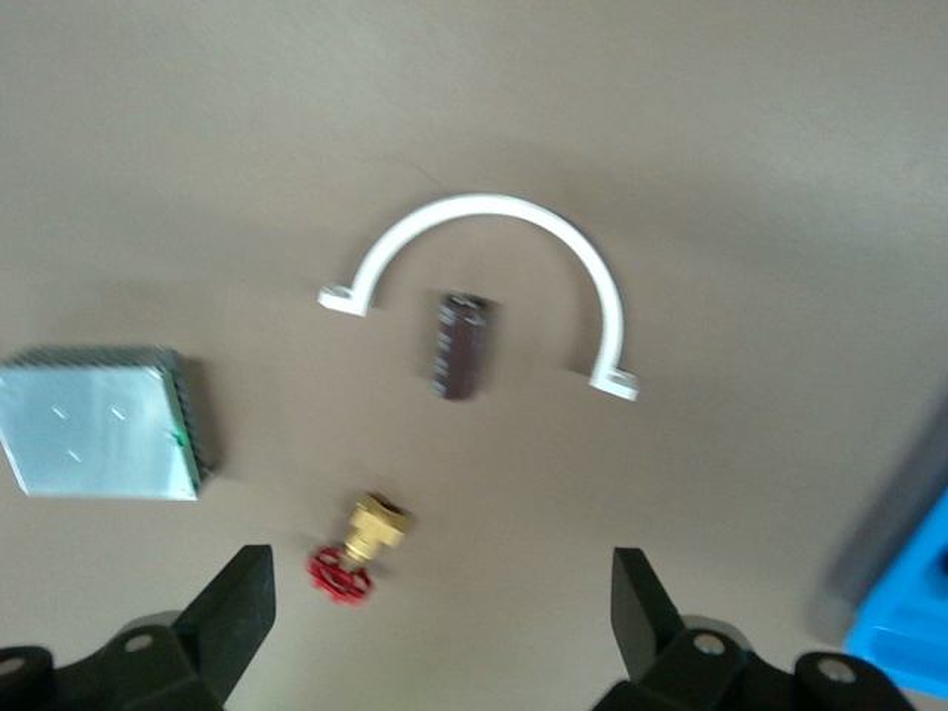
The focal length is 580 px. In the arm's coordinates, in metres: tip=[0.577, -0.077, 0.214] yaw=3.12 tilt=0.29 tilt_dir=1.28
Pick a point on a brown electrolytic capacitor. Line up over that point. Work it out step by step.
Brown electrolytic capacitor: pixel (461, 344)
Where the gripper would land: (488, 336)
Error right in the image ≈ -0.015 m
Error up in the image ≈ 0.004 m
Image right, in the arm's axes = (cos(yaw), sin(yaw)) = (cos(3.12), sin(3.12)) = (-1.000, 0.022)
Image up, in the arm's axes = (-sin(yaw), cos(yaw)) = (-0.022, -1.000)
Move = error right × image right + error up × image up = -0.015 × (-1.000, 0.022) + 0.004 × (-0.022, -1.000) = (0.015, -0.004) m
New position = tip + move = (0.577, -0.077) + (0.015, -0.004) = (0.592, -0.081) m
Length of the move = √(0.015² + (-0.004)²) = 0.016 m
Lined up to begin with (within 0.02 m)? 0.016 < 0.02, so yes
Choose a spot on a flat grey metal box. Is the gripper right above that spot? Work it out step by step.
Flat grey metal box: pixel (101, 424)
Where the gripper would land: (488, 336)
Error right in the image ≈ -0.255 m
Error up in the image ≈ -0.052 m
Image right, in the arm's axes = (cos(yaw), sin(yaw)) = (cos(3.12), sin(3.12)) = (-1.000, 0.022)
Image up, in the arm's axes = (-sin(yaw), cos(yaw)) = (-0.022, -1.000)
Move = error right × image right + error up × image up = -0.255 × (-1.000, 0.022) + (-0.052) × (-0.022, -1.000) = (0.256, 0.046) m
New position = tip + move = (0.577, -0.077) + (0.256, 0.046) = (0.833, -0.031) m
Length of the move = √(0.256² + 0.046²) = 0.260 m
Lined up (within 0.02 m)? 0.260 ≥ 0.02, so no
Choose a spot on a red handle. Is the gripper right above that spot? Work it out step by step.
Red handle: pixel (341, 578)
Where the gripper would land: (488, 336)
Error right in the image ≈ -0.109 m
Error up in the image ≈ -0.179 m
Image right, in the arm's axes = (cos(yaw), sin(yaw)) = (cos(3.12), sin(3.12)) = (-1.000, 0.022)
Image up, in the arm's axes = (-sin(yaw), cos(yaw)) = (-0.022, -1.000)
Move = error right × image right + error up × image up = -0.109 × (-1.000, 0.022) + (-0.179) × (-0.022, -1.000) = (0.113, 0.177) m
New position = tip + move = (0.577, -0.077) + (0.113, 0.177) = (0.690, 0.100) m
Length of the move = √(0.113² + 0.177²) = 0.210 m
Lined up (within 0.02 m)? 0.210 ≥ 0.02, so no
